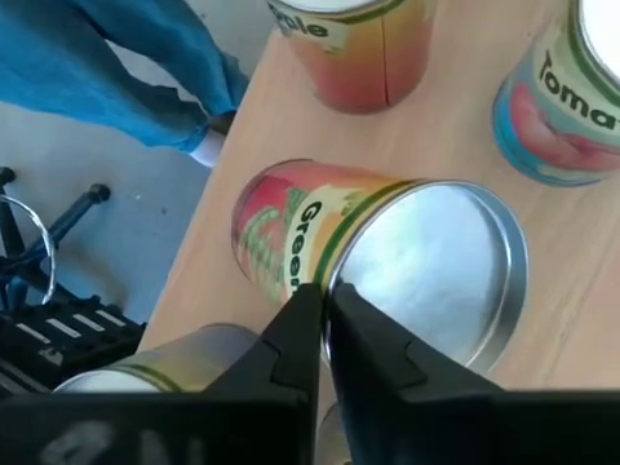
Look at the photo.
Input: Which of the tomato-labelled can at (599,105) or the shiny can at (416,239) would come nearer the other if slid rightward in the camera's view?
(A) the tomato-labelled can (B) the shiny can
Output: B
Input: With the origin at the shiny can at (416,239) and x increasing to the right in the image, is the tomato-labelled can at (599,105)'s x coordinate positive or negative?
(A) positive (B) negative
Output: A
